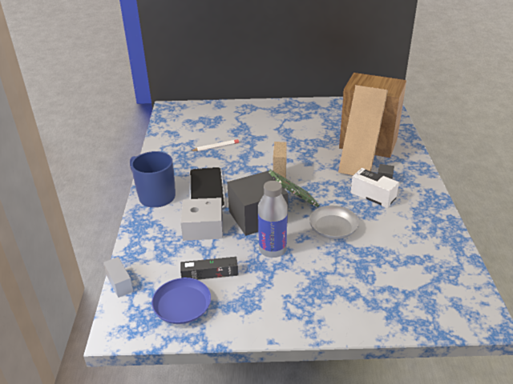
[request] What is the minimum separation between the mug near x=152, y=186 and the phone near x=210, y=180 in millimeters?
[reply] around 30 mm
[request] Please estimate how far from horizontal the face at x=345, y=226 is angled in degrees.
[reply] around 0 degrees
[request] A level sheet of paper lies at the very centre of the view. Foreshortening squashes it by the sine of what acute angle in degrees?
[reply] around 37 degrees
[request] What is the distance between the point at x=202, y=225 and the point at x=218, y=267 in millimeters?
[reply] around 107 mm
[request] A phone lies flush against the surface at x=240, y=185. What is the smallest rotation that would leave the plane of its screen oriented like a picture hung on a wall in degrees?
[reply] around 90 degrees
